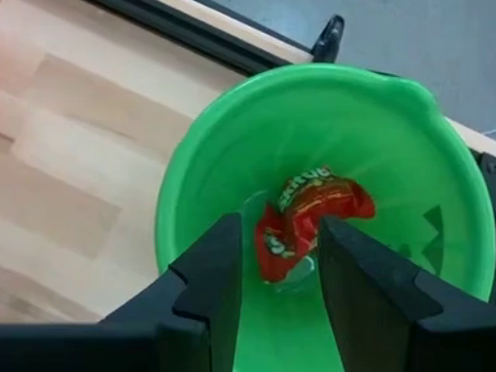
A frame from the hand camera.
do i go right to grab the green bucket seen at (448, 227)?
yep
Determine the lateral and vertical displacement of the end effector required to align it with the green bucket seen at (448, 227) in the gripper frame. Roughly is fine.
10 cm to the right; 6 cm down
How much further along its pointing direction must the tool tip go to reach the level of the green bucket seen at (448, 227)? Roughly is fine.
approx. 11 cm
